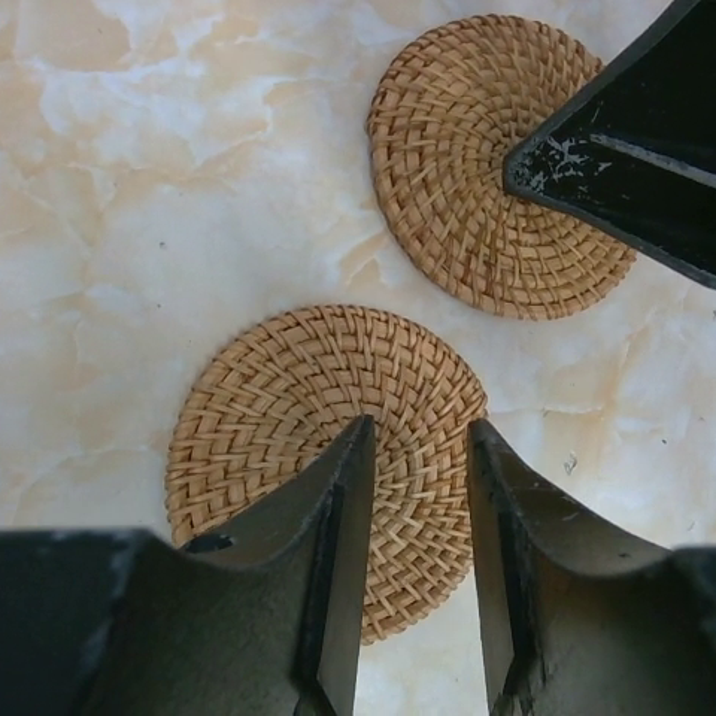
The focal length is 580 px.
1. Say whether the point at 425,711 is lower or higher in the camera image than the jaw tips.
Lower.
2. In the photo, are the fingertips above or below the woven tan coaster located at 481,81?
Below.
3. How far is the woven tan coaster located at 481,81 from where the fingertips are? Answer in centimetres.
12.4 centimetres.
